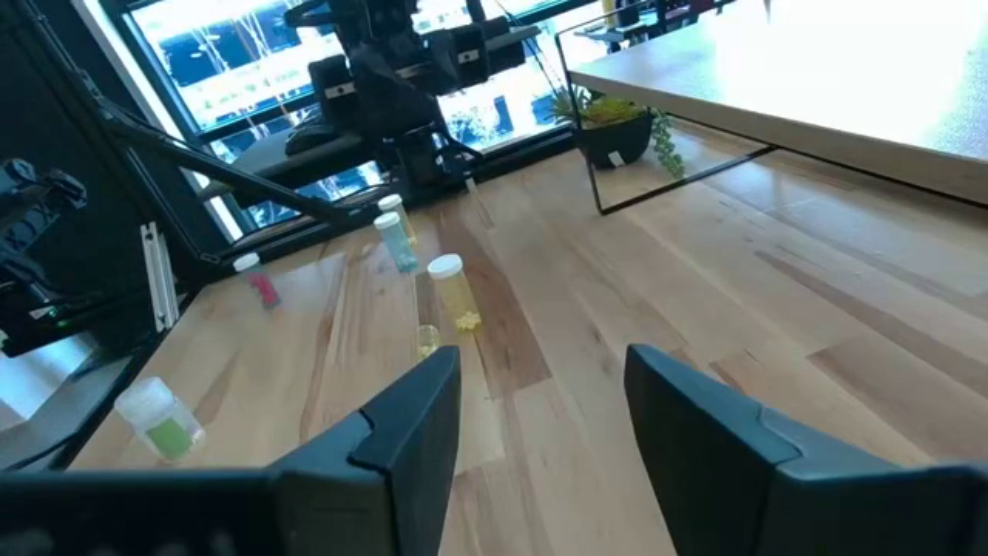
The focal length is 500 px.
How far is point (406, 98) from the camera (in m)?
0.513
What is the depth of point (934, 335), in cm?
27.2
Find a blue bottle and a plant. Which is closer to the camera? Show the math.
Blue bottle: pixel (389, 221), depth ≈ 53.1 cm
Plant: pixel (605, 110), depth ≈ 61.0 cm
Compare the depths: 53.1 < 61.0
Closer: blue bottle
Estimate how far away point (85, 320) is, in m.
0.712
